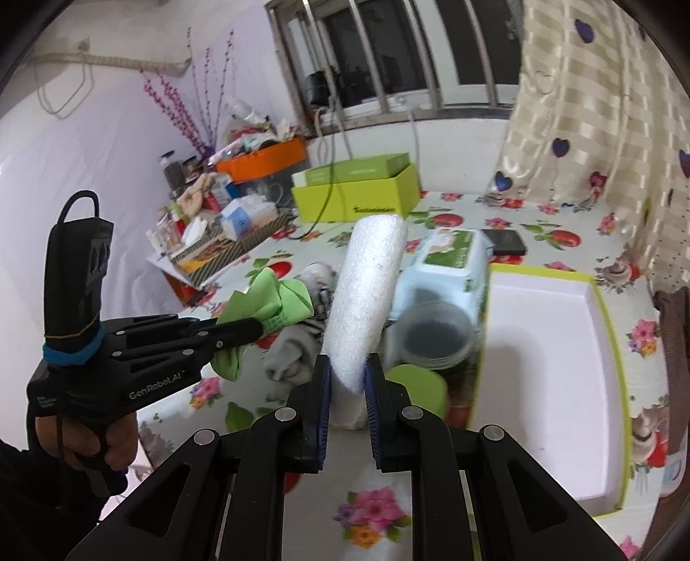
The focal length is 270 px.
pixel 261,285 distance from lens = 7.9 inches
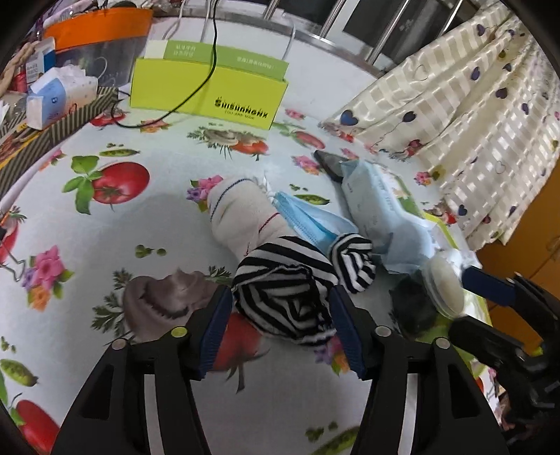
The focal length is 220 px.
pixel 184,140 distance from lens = 9.8 inches
